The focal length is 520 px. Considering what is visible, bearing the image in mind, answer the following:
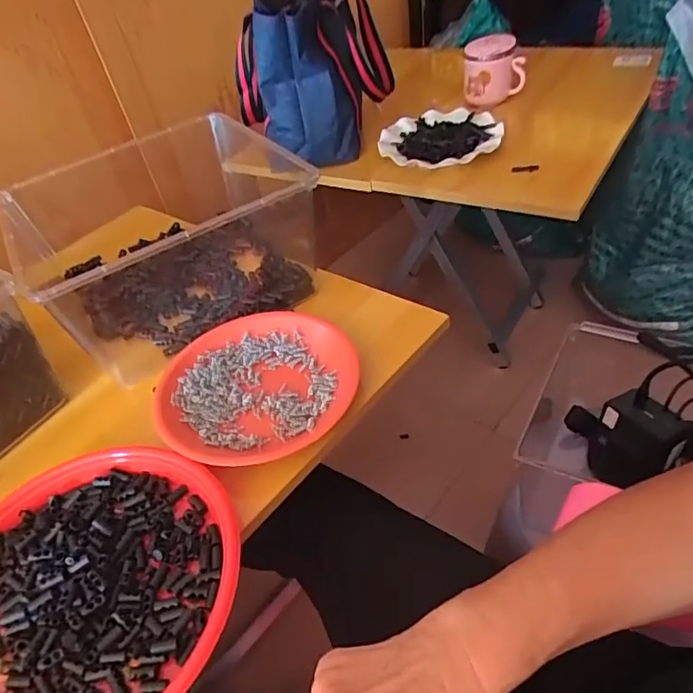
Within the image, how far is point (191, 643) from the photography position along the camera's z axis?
33.7cm

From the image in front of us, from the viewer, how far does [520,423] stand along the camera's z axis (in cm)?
101.9

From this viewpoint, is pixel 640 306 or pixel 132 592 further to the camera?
pixel 640 306

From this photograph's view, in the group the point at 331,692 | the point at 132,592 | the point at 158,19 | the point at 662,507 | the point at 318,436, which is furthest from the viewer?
the point at 158,19

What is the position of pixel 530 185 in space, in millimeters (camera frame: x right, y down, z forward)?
(386, -335, 1140)

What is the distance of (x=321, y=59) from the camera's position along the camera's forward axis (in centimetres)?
74.3

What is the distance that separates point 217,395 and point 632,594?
37.4 centimetres

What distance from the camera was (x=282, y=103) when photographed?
775 mm

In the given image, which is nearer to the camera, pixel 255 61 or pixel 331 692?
pixel 331 692

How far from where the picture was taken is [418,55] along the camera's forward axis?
3.814 feet

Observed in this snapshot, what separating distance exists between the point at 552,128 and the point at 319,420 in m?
0.91

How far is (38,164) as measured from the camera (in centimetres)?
84.9

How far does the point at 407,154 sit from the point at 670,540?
0.64m

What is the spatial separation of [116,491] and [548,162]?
107.3cm

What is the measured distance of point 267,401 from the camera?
1.624 ft

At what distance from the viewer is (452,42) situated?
1.22 m

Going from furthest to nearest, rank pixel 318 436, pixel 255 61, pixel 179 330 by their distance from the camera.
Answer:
pixel 255 61 > pixel 179 330 > pixel 318 436

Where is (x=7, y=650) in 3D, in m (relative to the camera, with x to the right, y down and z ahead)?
(-0.241, 0.216, 0.346)

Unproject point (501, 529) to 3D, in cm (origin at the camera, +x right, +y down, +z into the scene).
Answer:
(19.6, 23.4, 64.9)

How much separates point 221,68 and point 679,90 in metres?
0.78

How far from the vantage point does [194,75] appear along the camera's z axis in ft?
3.49

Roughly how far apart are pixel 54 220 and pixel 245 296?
45.9 centimetres

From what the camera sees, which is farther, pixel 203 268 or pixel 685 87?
pixel 685 87
